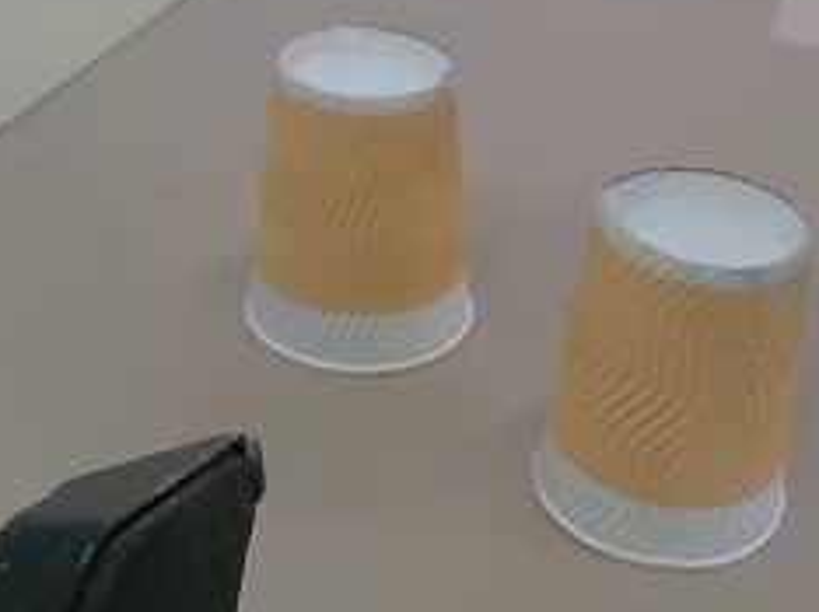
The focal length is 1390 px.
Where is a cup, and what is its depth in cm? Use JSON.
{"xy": [659, 466], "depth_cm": 34.3}
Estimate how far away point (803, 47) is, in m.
0.67
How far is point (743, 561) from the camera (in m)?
0.36
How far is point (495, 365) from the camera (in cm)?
41.8
